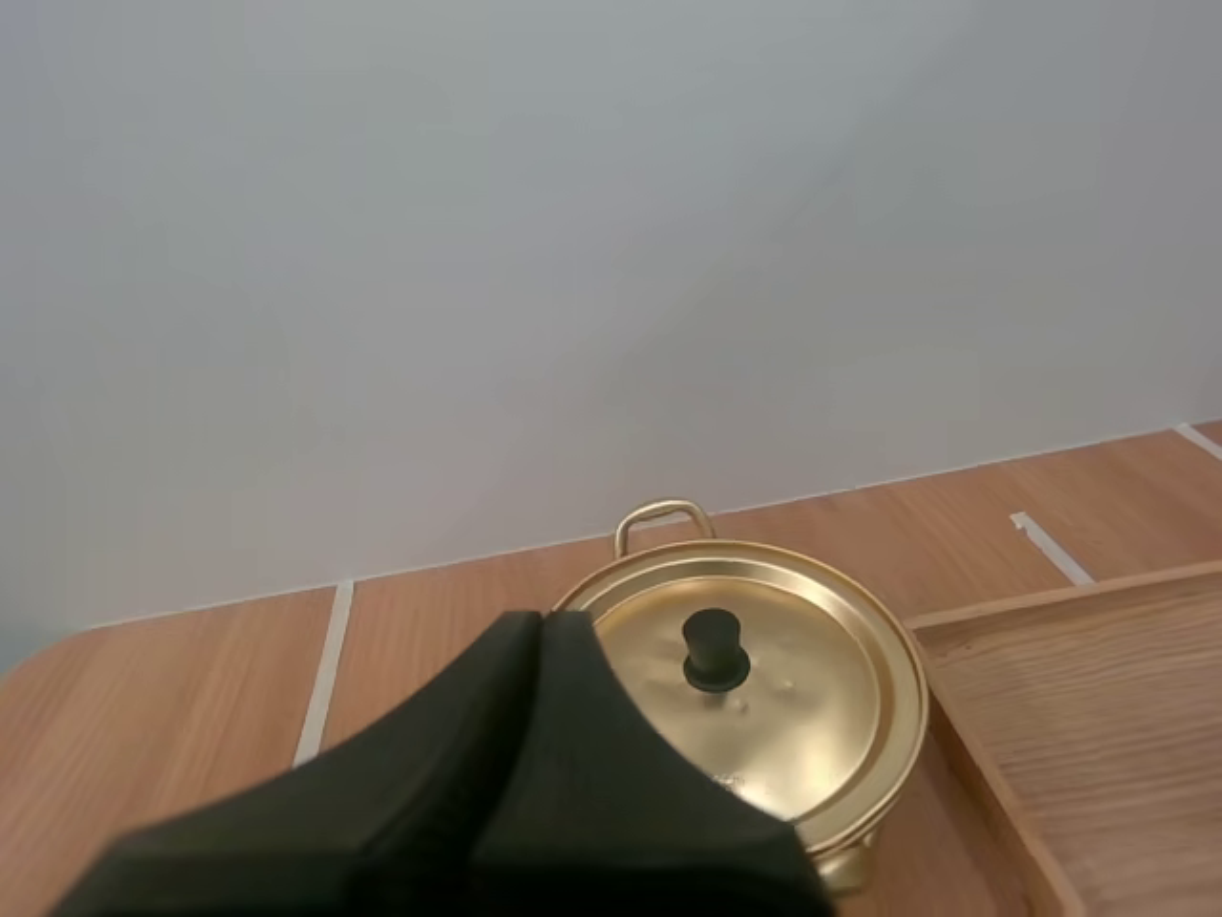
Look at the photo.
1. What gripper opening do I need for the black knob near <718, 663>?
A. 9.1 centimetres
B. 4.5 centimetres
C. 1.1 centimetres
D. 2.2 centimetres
D.
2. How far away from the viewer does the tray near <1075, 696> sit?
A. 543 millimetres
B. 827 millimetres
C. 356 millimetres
C.
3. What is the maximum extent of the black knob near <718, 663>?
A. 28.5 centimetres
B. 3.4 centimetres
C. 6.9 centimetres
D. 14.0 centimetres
B.
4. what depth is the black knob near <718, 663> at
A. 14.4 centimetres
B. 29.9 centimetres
B.
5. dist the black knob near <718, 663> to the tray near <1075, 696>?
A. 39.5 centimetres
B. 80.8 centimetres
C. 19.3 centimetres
C.
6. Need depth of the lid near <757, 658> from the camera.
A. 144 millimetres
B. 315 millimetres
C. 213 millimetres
B.
